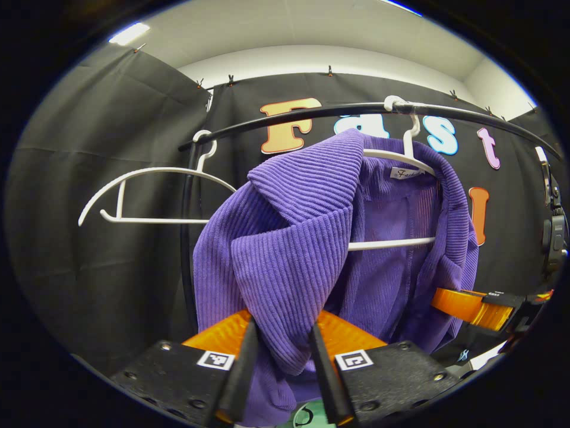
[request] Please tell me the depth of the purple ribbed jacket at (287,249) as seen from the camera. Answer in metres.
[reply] about 0.097 metres
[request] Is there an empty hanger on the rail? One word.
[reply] Yes
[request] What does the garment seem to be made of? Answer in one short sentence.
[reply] It seems to be made of corduroy fabric.
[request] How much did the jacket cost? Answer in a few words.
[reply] Can't tell from the photo.
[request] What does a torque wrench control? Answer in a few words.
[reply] How tightly a fastener is turned.
